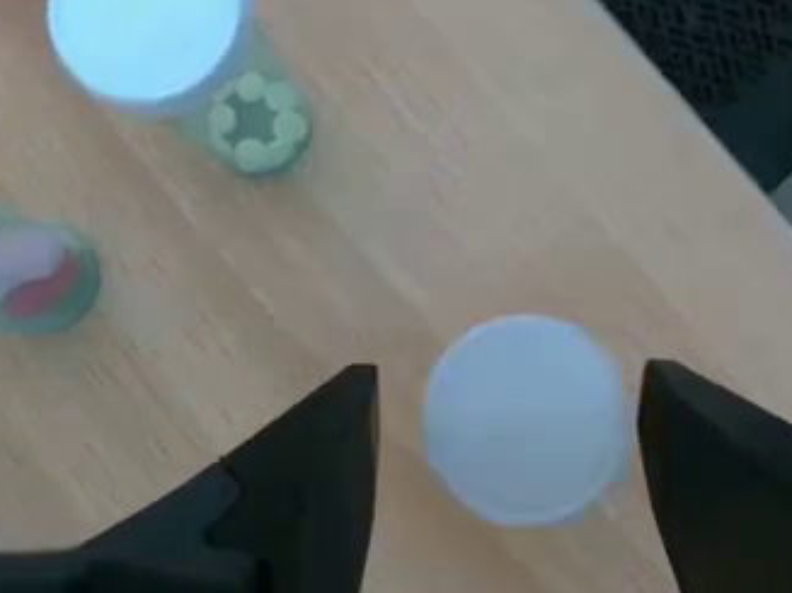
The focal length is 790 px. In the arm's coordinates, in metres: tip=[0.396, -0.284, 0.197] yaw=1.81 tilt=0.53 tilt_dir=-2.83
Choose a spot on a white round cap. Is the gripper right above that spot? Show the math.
White round cap: pixel (529, 427)
Where the gripper would land: (517, 395)
Gap right in the picture ≈ 0.001 m
Gap up in the picture ≈ -0.004 m
Picture right, in the arm's axes = (cos(yaw), sin(yaw)) = (cos(1.81), sin(1.81)) = (-0.237, 0.972)
Picture up, in the arm's axes = (-sin(yaw), cos(yaw)) = (-0.972, -0.237)
Move = gap right × picture right + gap up × picture up = 0.001 × (-0.237, 0.972) + (-0.004) × (-0.972, -0.237) = (0.004, 0.002) m
New position = tip + move = (0.396, -0.284) + (0.004, 0.002) = (0.400, -0.282) m
Distance to move = √(0.004² + 0.002²) = 0.004 m
Lined up (within 0.02 m)? 0.004 < 0.02, so yes
